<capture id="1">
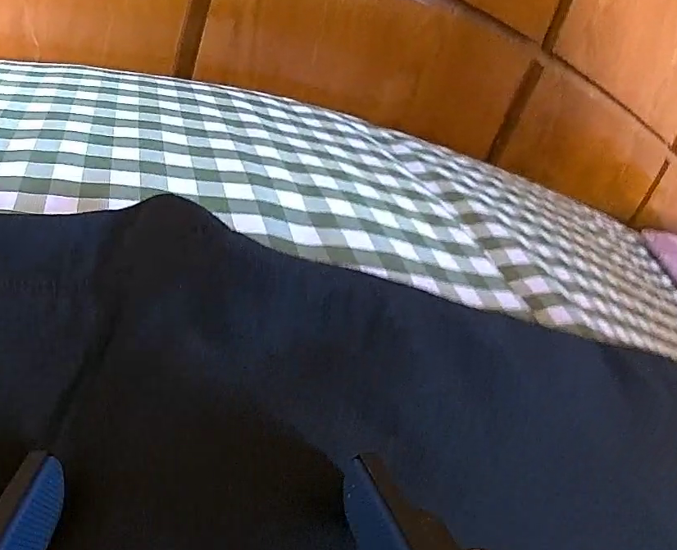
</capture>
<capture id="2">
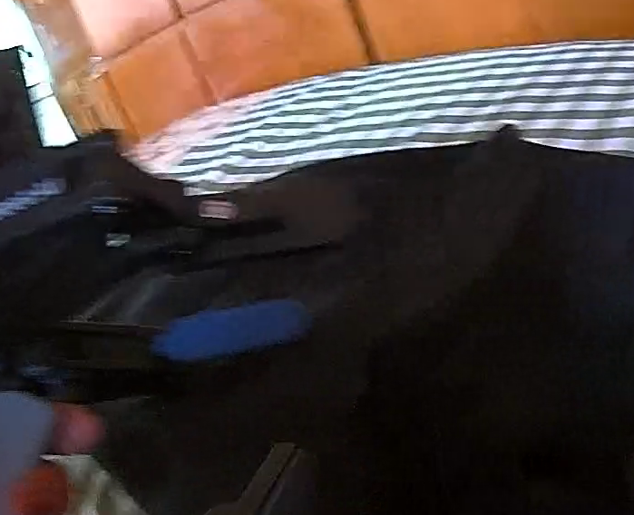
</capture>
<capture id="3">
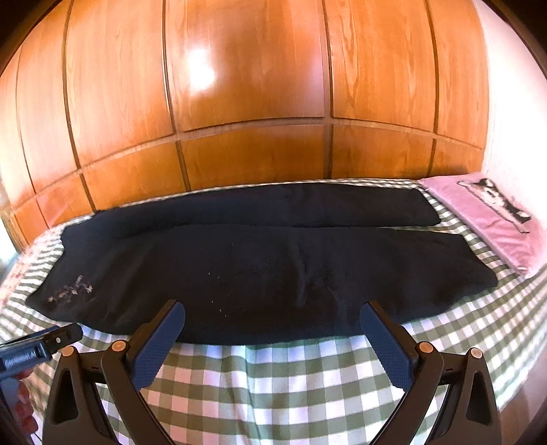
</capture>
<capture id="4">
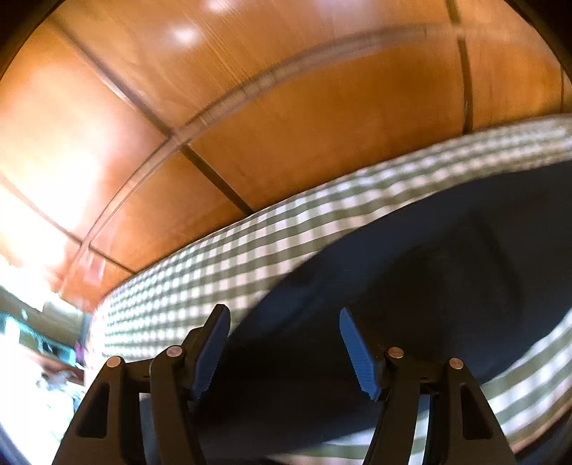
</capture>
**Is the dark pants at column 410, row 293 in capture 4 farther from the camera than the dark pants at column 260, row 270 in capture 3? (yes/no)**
no

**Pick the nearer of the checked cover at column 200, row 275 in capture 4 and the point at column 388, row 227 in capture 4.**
the point at column 388, row 227 in capture 4

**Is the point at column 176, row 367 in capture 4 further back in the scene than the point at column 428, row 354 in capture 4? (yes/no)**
no

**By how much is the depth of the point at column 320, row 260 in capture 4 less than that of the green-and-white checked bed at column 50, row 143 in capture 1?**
3.6 cm

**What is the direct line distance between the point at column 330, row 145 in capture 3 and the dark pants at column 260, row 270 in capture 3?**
41.6 cm

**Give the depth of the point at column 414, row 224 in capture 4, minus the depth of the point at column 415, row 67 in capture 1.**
-33.6 cm

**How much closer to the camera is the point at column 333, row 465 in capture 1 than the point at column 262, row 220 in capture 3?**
19.2 cm

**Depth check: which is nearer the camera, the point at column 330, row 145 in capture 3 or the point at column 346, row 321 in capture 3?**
the point at column 346, row 321 in capture 3

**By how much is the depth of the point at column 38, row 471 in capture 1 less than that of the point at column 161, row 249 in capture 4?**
33.2 cm

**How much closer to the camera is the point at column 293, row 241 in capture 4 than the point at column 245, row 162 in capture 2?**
28.7 cm

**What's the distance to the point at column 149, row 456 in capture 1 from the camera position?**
11.2 cm

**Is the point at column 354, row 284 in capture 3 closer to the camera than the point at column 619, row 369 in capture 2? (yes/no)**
no

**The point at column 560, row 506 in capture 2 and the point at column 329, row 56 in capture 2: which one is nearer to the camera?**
the point at column 560, row 506 in capture 2

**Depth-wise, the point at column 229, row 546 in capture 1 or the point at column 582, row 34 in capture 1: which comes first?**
the point at column 229, row 546 in capture 1

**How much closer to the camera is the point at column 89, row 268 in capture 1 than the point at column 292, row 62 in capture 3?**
22.3 cm

